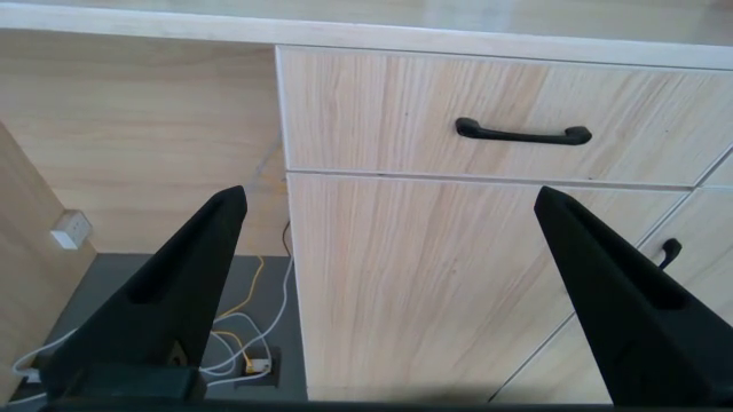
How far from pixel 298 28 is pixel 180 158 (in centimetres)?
76.5

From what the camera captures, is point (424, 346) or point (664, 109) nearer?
point (664, 109)

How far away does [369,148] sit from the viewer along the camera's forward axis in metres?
0.386

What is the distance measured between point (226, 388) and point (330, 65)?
3.075 feet

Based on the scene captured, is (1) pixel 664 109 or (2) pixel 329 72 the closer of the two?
(2) pixel 329 72

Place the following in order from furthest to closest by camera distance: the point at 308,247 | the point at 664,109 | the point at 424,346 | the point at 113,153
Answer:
the point at 113,153, the point at 424,346, the point at 308,247, the point at 664,109

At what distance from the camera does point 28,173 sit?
3.021 ft

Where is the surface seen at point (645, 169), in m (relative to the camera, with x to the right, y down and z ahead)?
(0.310, -0.051, 0.411)

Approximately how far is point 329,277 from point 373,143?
0.709ft

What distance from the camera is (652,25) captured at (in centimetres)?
32.1

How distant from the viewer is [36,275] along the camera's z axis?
965 mm

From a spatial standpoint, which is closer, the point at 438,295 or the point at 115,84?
the point at 438,295

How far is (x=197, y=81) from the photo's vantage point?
2.570 feet

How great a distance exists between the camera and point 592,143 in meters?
0.387

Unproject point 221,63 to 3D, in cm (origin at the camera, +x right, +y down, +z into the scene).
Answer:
(-28.8, -30.8, 75.3)

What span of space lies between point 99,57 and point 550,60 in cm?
83.5

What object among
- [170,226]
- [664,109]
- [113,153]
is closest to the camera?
[664,109]

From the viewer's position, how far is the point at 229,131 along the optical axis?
870 millimetres

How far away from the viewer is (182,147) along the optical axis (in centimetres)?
90.5

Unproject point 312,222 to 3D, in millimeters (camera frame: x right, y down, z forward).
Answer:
(-62, 8, 448)

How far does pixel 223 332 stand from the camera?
105.3cm

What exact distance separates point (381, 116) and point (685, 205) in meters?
0.383

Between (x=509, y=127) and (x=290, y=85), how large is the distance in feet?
0.707
